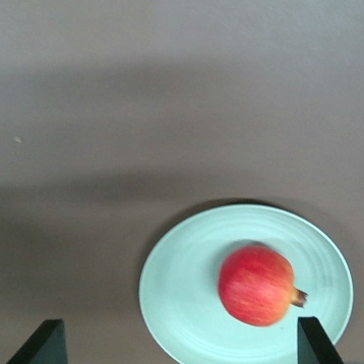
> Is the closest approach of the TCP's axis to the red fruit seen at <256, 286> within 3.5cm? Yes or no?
No.
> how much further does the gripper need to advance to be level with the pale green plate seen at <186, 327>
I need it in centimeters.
Roughly 27.3cm.
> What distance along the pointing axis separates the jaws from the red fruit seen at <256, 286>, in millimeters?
Roughly 191mm.
